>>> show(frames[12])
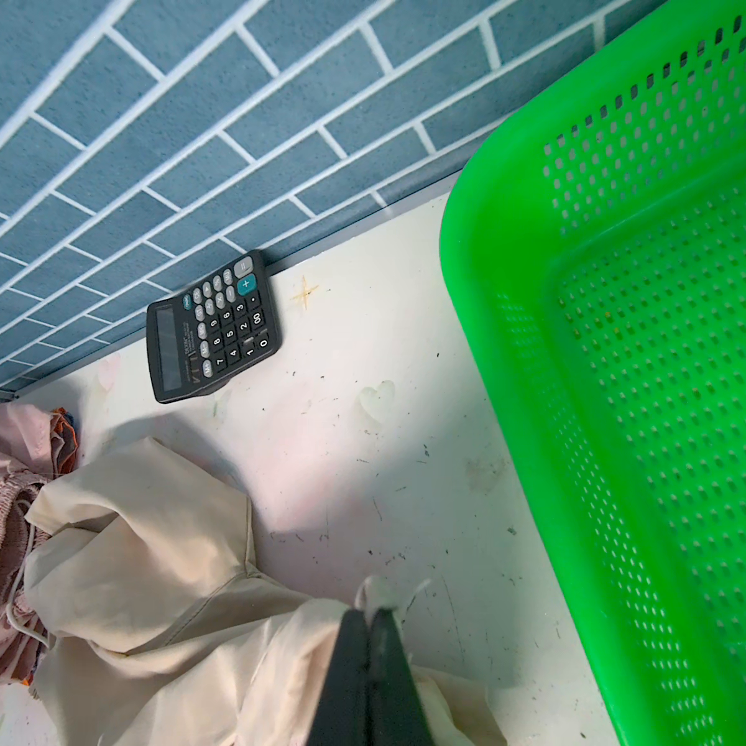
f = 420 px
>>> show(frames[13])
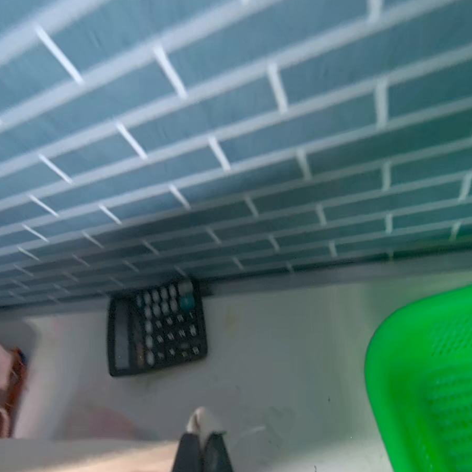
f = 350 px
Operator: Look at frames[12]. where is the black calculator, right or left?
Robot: Left.
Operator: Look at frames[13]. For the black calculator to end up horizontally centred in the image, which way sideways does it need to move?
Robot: Right.
